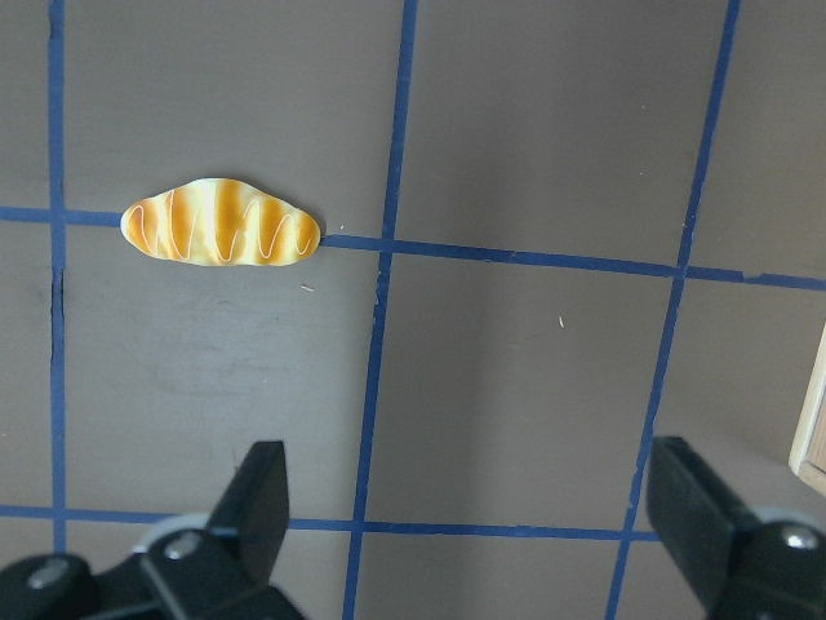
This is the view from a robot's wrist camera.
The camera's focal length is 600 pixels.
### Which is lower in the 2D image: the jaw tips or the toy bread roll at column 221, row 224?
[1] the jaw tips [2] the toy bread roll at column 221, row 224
[1] the jaw tips

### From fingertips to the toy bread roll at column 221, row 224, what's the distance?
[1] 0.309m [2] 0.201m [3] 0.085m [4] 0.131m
[1] 0.309m

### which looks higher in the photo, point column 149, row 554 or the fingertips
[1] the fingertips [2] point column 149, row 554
[1] the fingertips

